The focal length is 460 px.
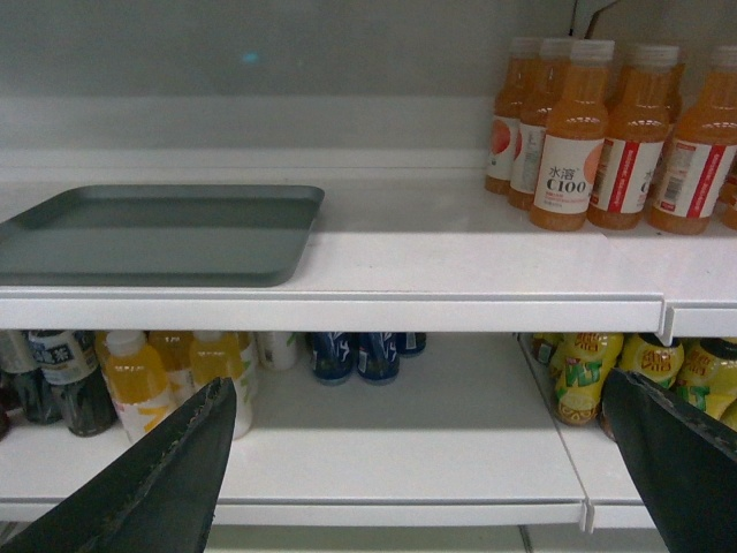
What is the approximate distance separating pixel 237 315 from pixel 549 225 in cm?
36.1

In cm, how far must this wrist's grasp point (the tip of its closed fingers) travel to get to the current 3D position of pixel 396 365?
64.3

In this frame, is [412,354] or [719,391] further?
[412,354]

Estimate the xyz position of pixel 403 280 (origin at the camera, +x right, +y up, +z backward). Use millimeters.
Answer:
(24, 4, -433)

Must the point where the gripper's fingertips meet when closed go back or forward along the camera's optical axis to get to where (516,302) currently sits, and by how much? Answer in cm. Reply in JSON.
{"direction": "forward", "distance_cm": 30.6}

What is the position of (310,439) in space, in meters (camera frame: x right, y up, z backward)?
(-0.093, -0.216, -0.643)

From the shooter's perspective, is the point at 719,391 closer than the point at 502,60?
Yes

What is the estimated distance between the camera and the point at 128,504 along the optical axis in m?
0.064

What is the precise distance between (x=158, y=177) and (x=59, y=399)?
34.4 cm

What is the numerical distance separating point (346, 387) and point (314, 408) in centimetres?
6.3

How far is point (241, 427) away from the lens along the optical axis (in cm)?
63.2

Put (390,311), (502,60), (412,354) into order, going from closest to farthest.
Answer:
1. (390,311)
2. (502,60)
3. (412,354)

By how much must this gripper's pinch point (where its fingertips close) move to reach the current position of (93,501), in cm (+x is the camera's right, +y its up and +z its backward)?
(-4.9, -0.8, 3.7)

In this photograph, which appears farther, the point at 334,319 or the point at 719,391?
the point at 719,391

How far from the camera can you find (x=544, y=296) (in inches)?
16.25

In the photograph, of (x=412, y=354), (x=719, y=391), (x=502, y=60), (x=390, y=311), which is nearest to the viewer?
(x=390, y=311)

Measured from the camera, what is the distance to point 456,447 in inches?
24.90

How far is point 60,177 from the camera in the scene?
713 mm

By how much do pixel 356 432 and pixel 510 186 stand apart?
0.399 m

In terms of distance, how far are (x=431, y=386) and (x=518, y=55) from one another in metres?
0.485

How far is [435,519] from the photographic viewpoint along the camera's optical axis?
1.848 ft

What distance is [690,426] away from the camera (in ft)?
0.259

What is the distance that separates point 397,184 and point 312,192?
0.139 meters

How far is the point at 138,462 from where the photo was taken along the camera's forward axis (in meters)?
0.072

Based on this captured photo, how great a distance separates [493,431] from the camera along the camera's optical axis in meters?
0.656

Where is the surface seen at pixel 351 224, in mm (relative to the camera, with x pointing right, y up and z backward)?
(-31, 72, -554)

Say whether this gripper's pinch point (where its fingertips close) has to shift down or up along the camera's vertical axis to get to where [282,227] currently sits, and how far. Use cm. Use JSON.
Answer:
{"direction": "up", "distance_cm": 8.9}
